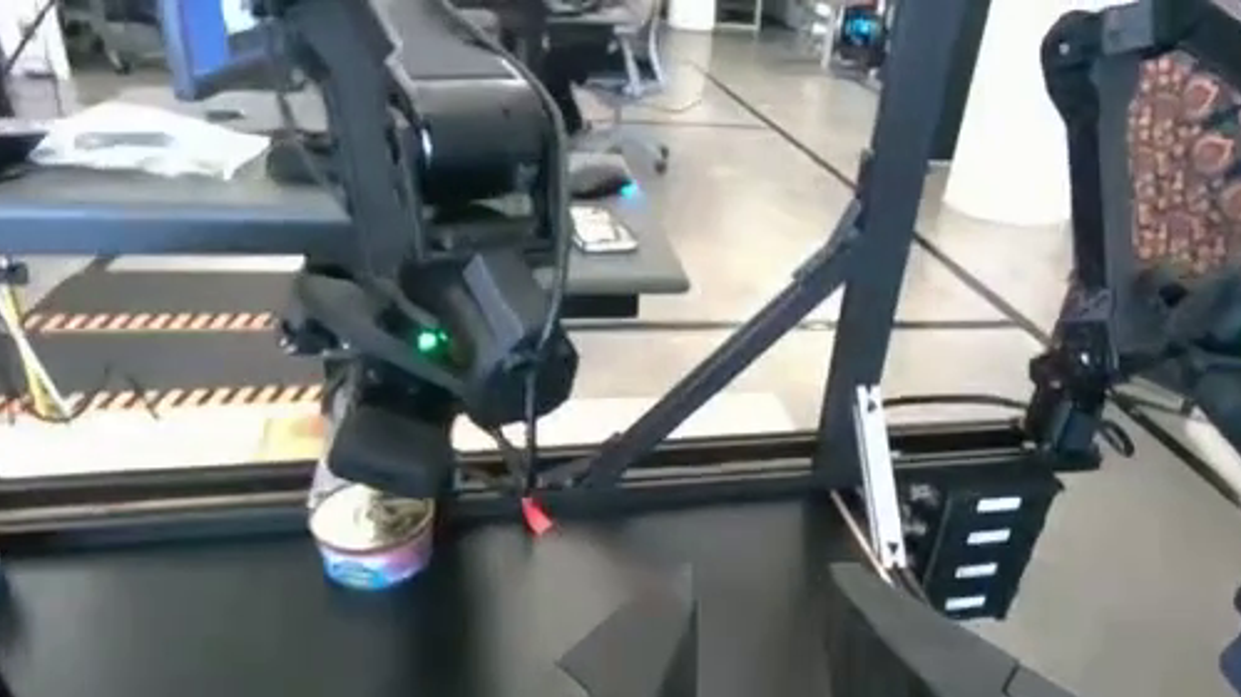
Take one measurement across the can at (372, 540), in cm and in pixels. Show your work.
True size ≈ 8.3 cm
Edges: (311, 526), (429, 553)
Apparent size = √((429 − 311)² + (553 − 526)²) = 121 px
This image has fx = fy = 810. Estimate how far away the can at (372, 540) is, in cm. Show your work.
Distance from the camera = focal length × true size ÷ apparent size = 810 × 8.3 ÷ 121 = 55.6 cm
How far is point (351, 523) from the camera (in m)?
0.568
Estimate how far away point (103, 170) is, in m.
0.906
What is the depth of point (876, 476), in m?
0.648
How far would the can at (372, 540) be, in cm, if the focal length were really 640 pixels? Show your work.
Distance from the camera = focal length × true size ÷ apparent size = 640 × 8.3 ÷ 121 = 43.9 cm
